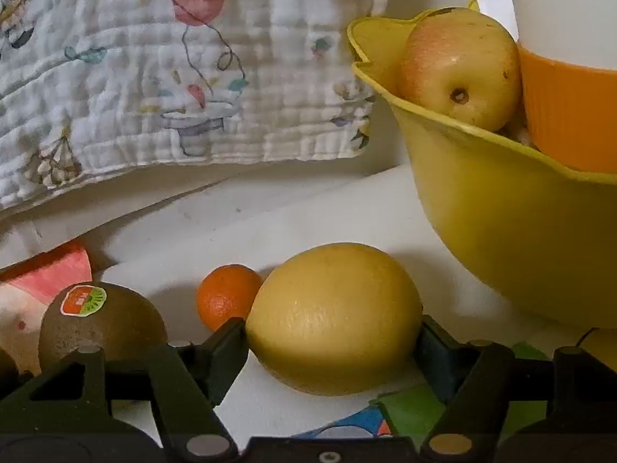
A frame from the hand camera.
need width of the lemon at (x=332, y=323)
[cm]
Looks like 5.2 cm.
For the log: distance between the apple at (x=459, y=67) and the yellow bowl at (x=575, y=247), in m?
approx 0.081 m
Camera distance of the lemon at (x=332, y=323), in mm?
116 mm from the camera.
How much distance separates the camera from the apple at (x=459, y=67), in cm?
Estimated at 14.4 cm.
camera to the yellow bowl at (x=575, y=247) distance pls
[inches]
Looks like 4.0 in.
